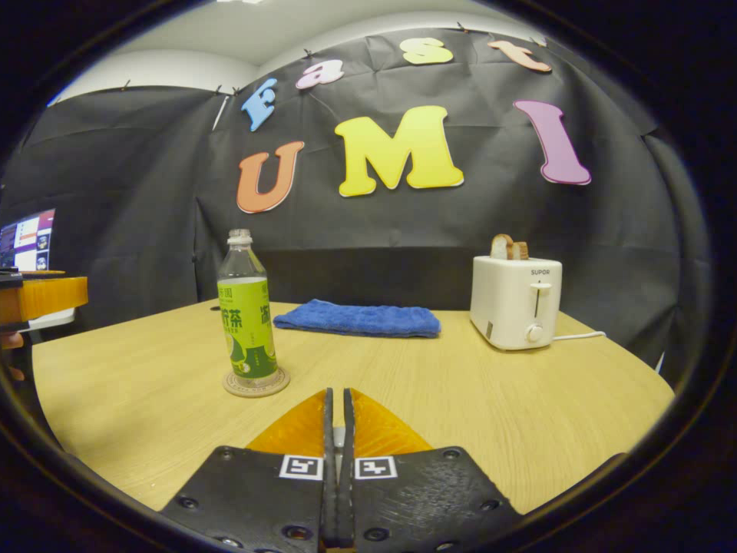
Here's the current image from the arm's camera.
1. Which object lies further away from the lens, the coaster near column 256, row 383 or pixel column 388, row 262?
Pixel column 388, row 262, I'd say.
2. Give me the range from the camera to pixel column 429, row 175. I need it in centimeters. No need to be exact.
Somewhere near 64cm.
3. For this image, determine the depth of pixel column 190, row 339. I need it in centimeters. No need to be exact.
Roughly 43cm from the viewpoint.
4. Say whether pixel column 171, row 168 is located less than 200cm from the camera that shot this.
Yes
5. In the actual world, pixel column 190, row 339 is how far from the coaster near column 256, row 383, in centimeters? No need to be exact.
Approximately 30cm.
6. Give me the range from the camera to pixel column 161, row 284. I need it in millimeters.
Maybe 916mm.
